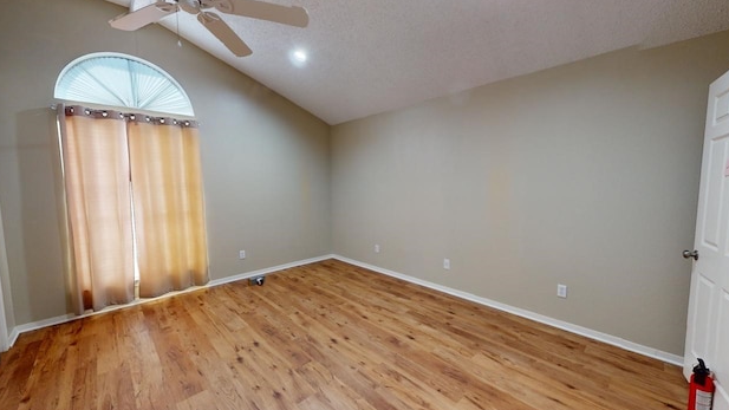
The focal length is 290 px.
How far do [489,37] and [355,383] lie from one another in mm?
2844

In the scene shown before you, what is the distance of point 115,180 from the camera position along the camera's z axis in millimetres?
2999

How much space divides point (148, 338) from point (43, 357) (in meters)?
0.66

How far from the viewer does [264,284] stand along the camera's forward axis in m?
3.76

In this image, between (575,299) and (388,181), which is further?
(388,181)

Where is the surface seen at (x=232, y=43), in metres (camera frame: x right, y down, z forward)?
(-0.90, -1.10, 1.97)

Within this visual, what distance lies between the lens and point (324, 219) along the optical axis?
498cm

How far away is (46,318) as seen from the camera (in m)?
2.75

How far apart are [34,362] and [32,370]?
13 centimetres

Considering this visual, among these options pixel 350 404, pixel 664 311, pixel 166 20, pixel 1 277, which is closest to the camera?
pixel 350 404

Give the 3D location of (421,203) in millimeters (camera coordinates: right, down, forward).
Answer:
(730, -14, 3658)

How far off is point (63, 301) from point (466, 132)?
14.5 feet

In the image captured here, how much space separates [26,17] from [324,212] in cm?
378

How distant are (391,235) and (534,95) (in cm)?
236

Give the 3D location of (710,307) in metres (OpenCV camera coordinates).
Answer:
(1.96, 0.58, 1.60)

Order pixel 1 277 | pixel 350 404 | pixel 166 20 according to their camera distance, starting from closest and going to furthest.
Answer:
pixel 350 404, pixel 1 277, pixel 166 20

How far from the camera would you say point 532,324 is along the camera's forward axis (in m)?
2.64

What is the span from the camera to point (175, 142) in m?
3.36

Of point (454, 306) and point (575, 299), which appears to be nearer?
point (575, 299)

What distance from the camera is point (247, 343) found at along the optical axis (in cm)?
241

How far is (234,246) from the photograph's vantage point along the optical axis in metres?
3.94

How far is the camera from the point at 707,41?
1892 mm
